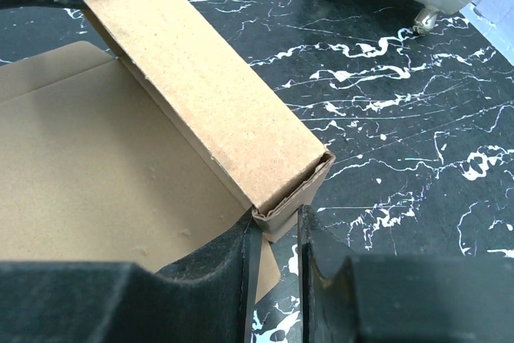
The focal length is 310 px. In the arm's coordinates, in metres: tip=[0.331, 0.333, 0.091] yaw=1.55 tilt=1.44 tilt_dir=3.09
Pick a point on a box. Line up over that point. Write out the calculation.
Box: at (150, 141)
Going straight down, the gripper lands at: (278, 211)
Gap right in the image ~ -0.087 m
Gap up in the image ~ 0.079 m
Image right, in the arm's axes = (cos(yaw), sin(yaw)) = (cos(1.55), sin(1.55)) = (0.021, 1.000)
Image up, in the arm's axes = (-sin(yaw), cos(yaw)) = (-1.000, 0.021)
Move = gap right * image right + gap up * image up = -0.087 * (0.021, 1.000) + 0.079 * (-1.000, 0.021) = (-0.081, -0.085) m
Target = tip + move = (0.331, 0.333) + (-0.081, -0.085) = (0.250, 0.248) m
Length of the move = sqrt((-0.081)**2 + (-0.085)**2) = 0.117 m
Lined up to begin with (within 0.02 m)? 0.117 >= 0.02, so no
